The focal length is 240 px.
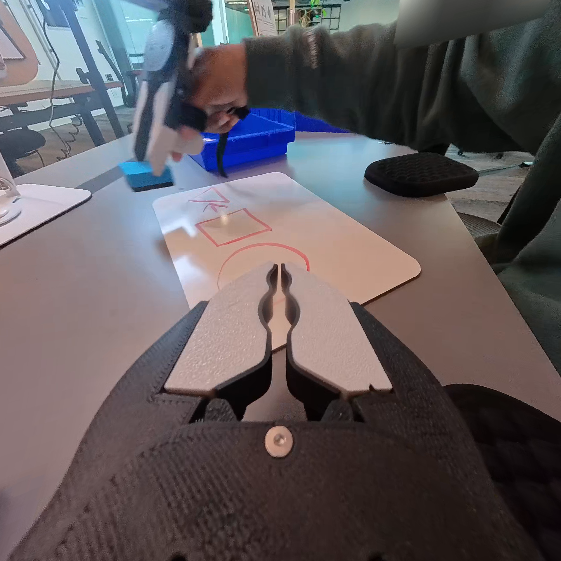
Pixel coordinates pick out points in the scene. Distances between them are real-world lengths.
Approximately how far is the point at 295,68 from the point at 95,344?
36.1cm

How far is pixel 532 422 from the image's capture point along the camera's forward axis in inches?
5.16

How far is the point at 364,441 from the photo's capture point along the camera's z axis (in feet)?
0.164

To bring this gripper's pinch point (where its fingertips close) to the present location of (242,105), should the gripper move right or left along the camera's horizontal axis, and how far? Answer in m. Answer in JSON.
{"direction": "left", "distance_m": 0.050}

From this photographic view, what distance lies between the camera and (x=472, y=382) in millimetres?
164

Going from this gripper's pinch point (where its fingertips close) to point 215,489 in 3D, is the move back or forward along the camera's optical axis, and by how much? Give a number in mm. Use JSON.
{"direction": "back", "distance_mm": 101}

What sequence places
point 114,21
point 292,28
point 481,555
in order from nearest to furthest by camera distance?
point 481,555 < point 292,28 < point 114,21

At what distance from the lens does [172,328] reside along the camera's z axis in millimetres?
83

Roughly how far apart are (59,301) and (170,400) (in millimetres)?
240

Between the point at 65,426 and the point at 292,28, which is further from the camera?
the point at 292,28

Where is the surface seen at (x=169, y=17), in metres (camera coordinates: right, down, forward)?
(-0.110, -0.260, 0.233)

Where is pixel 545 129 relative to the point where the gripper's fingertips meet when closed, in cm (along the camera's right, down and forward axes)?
(27.7, -14.8, 10.1)

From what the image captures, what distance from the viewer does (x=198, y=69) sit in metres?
0.260

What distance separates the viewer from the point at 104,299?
8.75 inches

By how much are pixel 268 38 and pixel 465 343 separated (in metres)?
0.384

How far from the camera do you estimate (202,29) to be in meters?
0.249

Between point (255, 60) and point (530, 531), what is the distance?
1.418 feet

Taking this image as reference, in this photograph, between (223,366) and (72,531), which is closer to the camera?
(72,531)

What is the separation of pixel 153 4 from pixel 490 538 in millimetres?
393

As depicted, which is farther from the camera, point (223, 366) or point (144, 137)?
point (144, 137)

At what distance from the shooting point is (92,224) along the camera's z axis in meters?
0.321

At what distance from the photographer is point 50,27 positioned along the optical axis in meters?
3.647

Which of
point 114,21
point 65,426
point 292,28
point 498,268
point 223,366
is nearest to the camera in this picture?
point 223,366

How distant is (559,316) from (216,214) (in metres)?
0.363

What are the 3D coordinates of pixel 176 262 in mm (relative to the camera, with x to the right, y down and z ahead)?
(-115, -19, 259)

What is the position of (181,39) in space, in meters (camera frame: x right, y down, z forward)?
(-0.097, -0.238, 0.233)

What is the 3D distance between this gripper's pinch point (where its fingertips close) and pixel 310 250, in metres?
0.133
